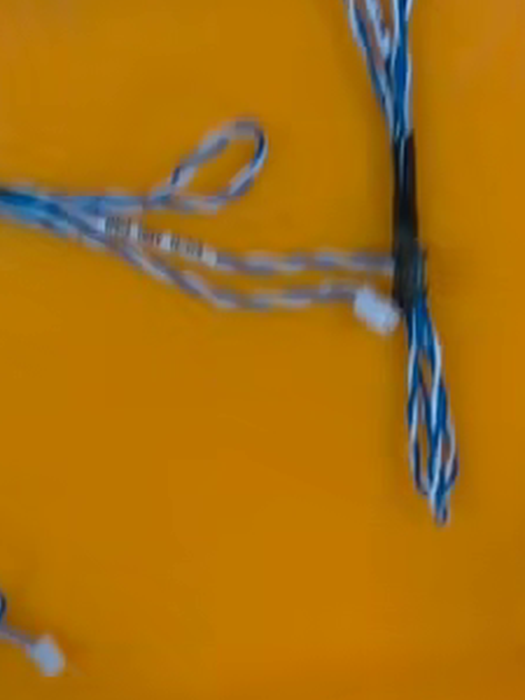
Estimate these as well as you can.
- What's the straight distance from point column 61, row 675 over to point column 124, row 458? (in centimeters) Format: JSON
- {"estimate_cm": 5.6}
- What's the straight distance from point column 348, row 493 over to point column 502, row 619? (in centimeters) Format: JSON
- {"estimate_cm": 4.8}
- What's the straight distance from point column 493, row 222 over to point column 304, row 306? (in centimeters) Format: JSON
- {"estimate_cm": 4.0}
- How far is point column 124, row 458 from me, looking through this camera? (in centimeters) Format: JSON
- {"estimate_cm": 19.4}
- Given 12 cm, is point column 493, row 222 nearer the camera than that? Format: JSON
- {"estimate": false}
- depth from camera for point column 61, row 675
(in centimeters) Format: JSON
- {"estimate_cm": 20.6}
- Depth of point column 348, row 493 from the viewer? (in centimeters) Format: JSON
- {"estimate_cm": 19.6}
- Depth reading at point column 502, row 619? (in centimeters) Format: JSON
- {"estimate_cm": 20.3}
